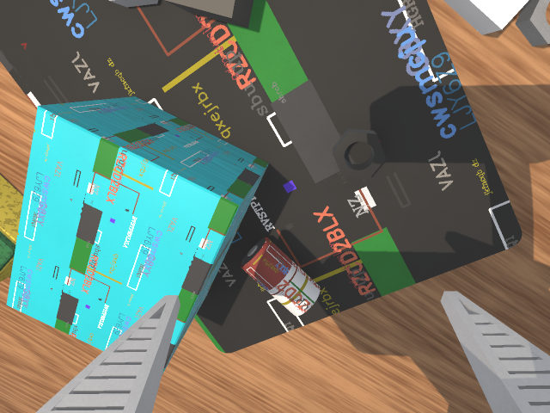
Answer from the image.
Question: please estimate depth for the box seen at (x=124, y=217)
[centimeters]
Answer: 14.9

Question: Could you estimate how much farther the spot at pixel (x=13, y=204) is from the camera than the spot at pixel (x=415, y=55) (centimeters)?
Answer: 6.0

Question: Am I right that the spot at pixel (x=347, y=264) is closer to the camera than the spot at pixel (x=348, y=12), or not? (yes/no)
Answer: no

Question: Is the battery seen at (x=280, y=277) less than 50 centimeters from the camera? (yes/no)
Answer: yes

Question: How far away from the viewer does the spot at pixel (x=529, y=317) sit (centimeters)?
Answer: 22.4

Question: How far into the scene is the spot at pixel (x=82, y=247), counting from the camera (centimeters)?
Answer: 15.9

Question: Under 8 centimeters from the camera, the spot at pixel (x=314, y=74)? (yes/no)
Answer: no

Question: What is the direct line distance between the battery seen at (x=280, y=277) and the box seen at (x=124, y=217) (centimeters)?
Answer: 10.1

